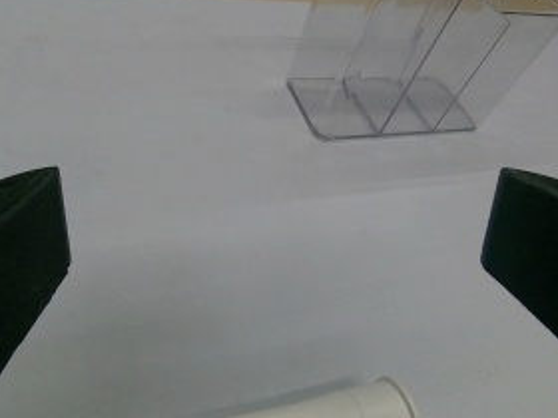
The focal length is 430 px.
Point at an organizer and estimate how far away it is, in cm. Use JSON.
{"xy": [433, 24], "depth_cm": 22.2}
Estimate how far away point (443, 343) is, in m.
0.190
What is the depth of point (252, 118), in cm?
26.3
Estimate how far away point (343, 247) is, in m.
0.213
